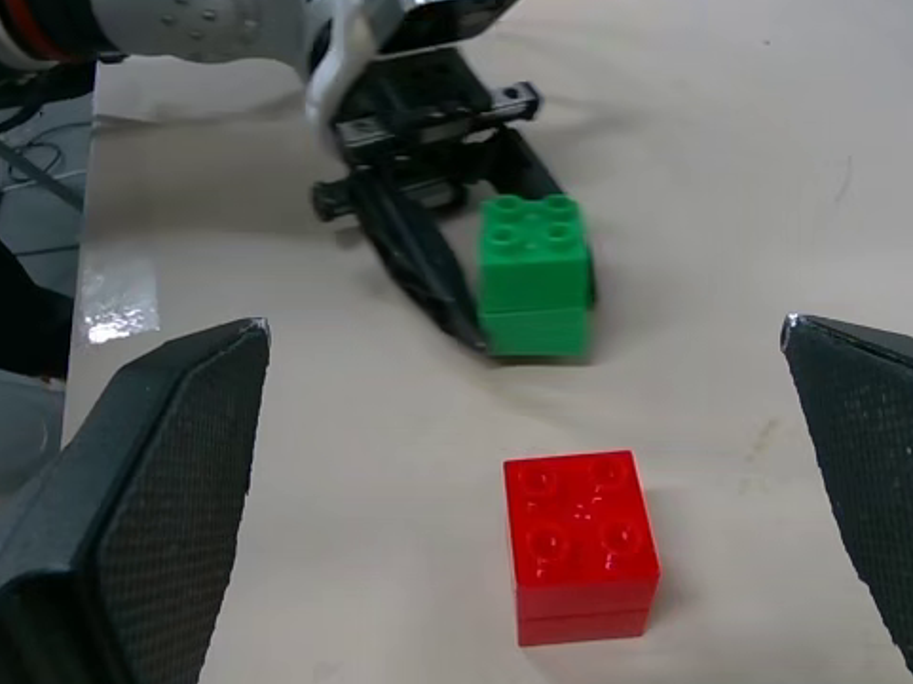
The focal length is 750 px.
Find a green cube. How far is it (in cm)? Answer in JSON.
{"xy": [534, 240], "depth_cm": 21.4}
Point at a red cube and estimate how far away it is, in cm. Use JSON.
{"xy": [585, 559], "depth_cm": 15.9}
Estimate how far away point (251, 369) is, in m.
0.093
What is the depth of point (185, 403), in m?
0.073
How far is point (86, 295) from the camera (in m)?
0.275
